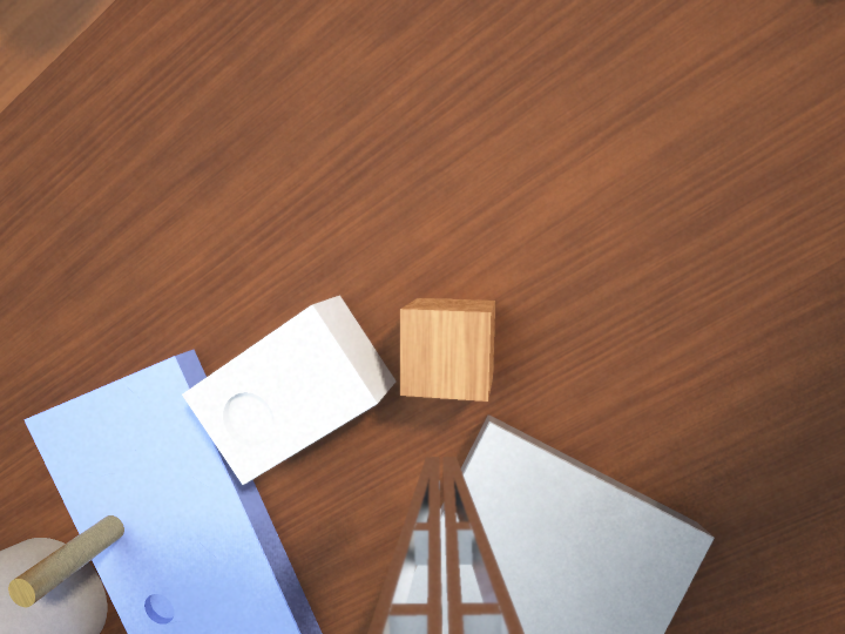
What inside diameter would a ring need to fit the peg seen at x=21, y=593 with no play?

1.3 cm

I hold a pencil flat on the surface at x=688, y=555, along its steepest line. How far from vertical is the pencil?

79 deg

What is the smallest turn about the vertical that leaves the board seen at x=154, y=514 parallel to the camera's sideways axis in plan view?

67 deg

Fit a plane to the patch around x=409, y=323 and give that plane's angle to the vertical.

90 deg

